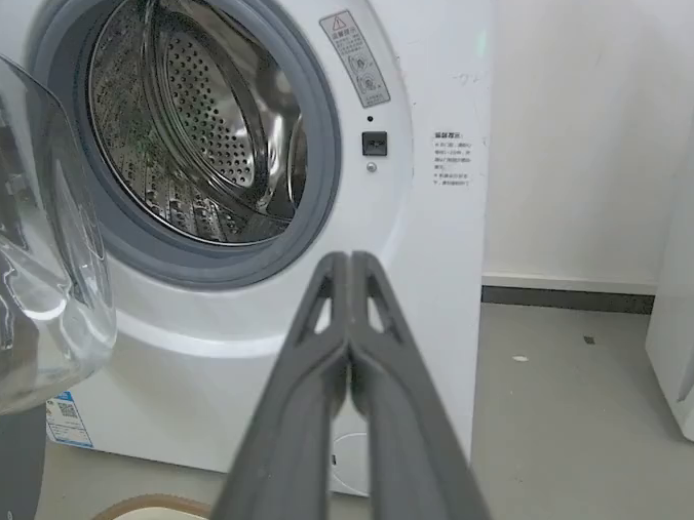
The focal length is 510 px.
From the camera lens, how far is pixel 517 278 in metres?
1.010

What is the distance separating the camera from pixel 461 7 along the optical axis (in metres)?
0.361

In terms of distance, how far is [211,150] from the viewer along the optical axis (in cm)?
90.3

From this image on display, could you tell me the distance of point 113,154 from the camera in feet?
2.005

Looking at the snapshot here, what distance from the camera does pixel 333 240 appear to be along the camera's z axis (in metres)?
0.498

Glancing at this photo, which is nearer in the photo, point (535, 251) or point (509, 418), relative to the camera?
point (509, 418)

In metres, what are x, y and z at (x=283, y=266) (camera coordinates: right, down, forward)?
(-0.066, 0.005, 0.526)

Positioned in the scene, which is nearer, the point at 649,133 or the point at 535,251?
the point at 649,133

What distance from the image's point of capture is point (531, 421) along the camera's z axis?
0.782 metres

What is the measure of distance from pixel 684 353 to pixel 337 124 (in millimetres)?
596

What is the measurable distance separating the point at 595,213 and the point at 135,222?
0.770 metres

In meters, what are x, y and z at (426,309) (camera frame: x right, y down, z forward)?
(0.077, 0.047, 0.491)

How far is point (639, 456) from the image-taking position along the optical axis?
0.709 meters

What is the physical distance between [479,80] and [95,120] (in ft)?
1.445

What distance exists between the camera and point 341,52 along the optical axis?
414 mm

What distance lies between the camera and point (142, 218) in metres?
0.615

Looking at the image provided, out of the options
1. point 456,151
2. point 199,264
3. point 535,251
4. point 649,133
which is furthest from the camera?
point 535,251

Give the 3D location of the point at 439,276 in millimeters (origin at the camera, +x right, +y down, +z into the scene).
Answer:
(86, 14, 471)

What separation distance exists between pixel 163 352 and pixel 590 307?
0.806 m

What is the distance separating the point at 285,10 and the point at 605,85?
617mm

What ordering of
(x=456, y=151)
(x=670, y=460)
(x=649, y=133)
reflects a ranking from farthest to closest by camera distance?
(x=649, y=133)
(x=670, y=460)
(x=456, y=151)

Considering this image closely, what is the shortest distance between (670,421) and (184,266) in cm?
73.3

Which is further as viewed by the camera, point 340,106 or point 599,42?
point 599,42
